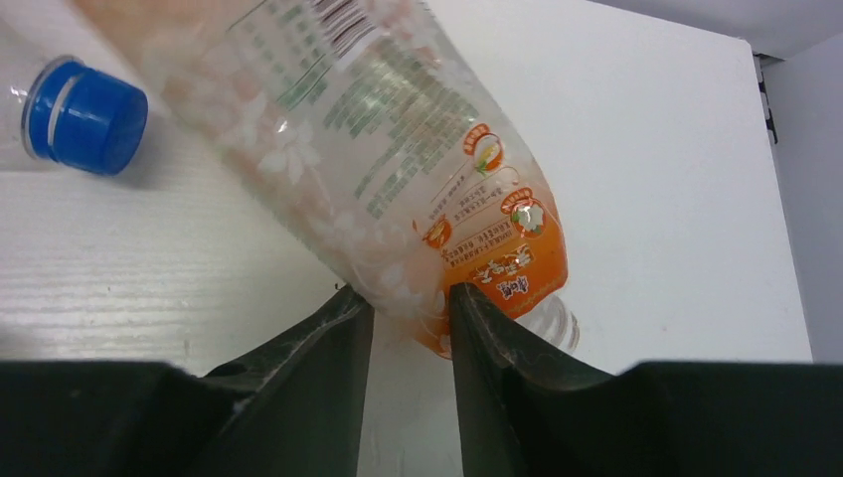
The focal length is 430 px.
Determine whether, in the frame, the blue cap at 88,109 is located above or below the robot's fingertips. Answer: The blue cap at 88,109 appears above the robot's fingertips in the frame.
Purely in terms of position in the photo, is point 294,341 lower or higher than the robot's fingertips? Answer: Point 294,341 is lower in the photo.
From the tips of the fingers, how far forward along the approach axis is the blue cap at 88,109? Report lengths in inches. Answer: 0.8 inches or so.
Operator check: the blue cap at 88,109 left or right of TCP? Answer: Pretty sure it's left.
